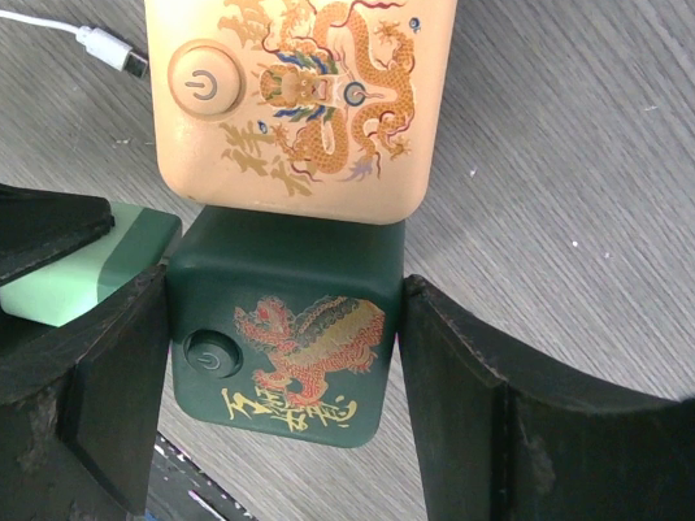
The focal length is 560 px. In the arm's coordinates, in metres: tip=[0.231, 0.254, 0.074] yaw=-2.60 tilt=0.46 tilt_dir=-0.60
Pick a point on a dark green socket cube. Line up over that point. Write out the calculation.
Dark green socket cube: pixel (286, 367)
Where the gripper would land: (287, 284)
Error right in the picture ≈ 0.003 m
Error up in the picture ≈ -0.012 m
Picture right, in the arm's axes = (cos(yaw), sin(yaw)) = (cos(-2.60), sin(-2.60)) = (-0.857, -0.516)
Picture up, in the arm's axes = (-sin(yaw), cos(yaw)) = (0.516, -0.857)
Move = error right × picture right + error up × picture up = 0.003 × (-0.857, -0.516) + (-0.012) × (0.516, -0.857) = (-0.009, 0.009) m
Goal = tip + move = (0.231, 0.254) + (-0.009, 0.009) = (0.222, 0.263) m
Length of the move = √((-0.009)² + 0.009²) = 0.013 m
Lined up before the move (within 0.02 m)? 0.013 < 0.02, so yes
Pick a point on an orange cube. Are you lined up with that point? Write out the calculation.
Orange cube: pixel (302, 66)
Where the gripper would land: (287, 284)
Error right in the picture ≈ 0.008 m
Error up in the picture ≈ 0.062 m
Picture right, in the arm's axes = (cos(yaw), sin(yaw)) = (cos(-2.60), sin(-2.60)) = (-0.857, -0.516)
Picture up, in the arm's axes = (-sin(yaw), cos(yaw)) = (0.516, -0.857)
Move = error right × picture right + error up × picture up = 0.008 × (-0.857, -0.516) + 0.062 × (0.516, -0.857) = (0.025, -0.057) m
Goal = tip + move = (0.231, 0.254) + (0.025, -0.057) = (0.256, 0.197) m
Length of the move = √(0.025² + (-0.057)²) = 0.062 m
Lined up (within 0.02 m)? 0.062 ≥ 0.02, so no
